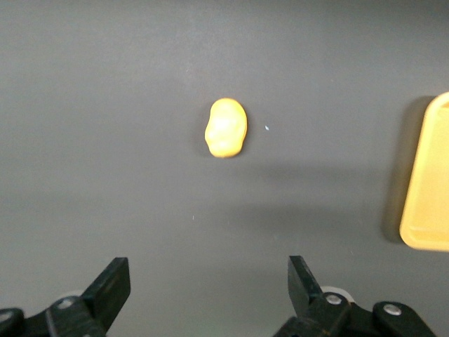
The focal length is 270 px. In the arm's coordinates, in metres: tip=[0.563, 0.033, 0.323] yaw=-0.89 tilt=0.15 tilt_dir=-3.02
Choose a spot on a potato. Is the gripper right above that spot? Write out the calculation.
Potato: at (226, 127)
Going straight down, the gripper lands at: (235, 166)
Gap right in the picture ≈ -0.011 m
Gap up in the picture ≈ 0.072 m
Picture right, in the arm's axes = (cos(yaw), sin(yaw)) = (cos(-0.89), sin(-0.89)) = (0.629, -0.777)
Picture up, in the arm's axes = (-sin(yaw), cos(yaw)) = (0.777, 0.629)
Move = gap right × picture right + gap up × picture up = -0.011 × (0.629, -0.777) + 0.072 × (0.777, 0.629) = (0.049, 0.054) m
New position = tip + move = (0.563, 0.033) + (0.049, 0.054) = (0.612, 0.087) m
Length of the move = √(0.049² + 0.054²) = 0.073 m
Lined up (within 0.02 m)? 0.073 ≥ 0.02, so no
